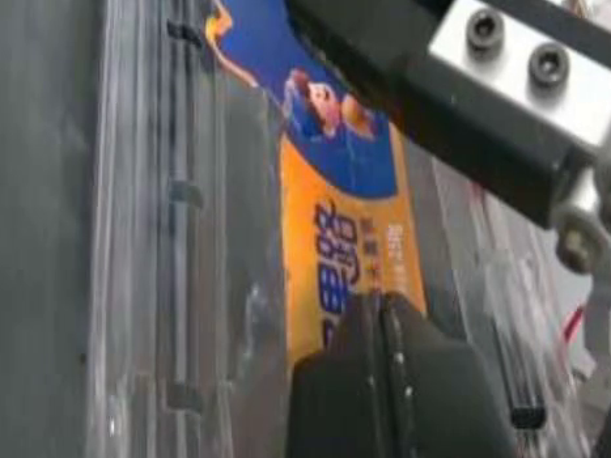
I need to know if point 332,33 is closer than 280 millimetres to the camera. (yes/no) Yes.
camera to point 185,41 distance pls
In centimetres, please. About 19.4 centimetres from the camera.
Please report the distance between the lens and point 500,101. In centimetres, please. Depth: 9.8 centimetres.
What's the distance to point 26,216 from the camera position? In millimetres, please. 126 millimetres, roughly.
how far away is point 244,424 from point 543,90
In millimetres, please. 90 millimetres or so.
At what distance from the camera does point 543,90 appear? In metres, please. 0.095 metres.
